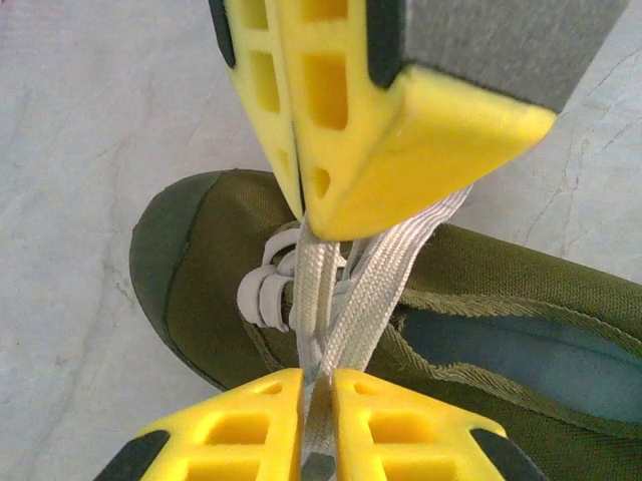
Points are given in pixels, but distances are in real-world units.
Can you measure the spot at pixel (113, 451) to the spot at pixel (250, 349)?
114 millimetres

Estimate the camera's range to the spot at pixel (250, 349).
162 millimetres

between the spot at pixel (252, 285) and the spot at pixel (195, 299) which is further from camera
the spot at pixel (195, 299)

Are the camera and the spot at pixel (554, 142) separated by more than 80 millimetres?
yes

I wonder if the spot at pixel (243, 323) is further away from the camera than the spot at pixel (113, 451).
no

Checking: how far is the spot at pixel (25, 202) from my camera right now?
292 millimetres

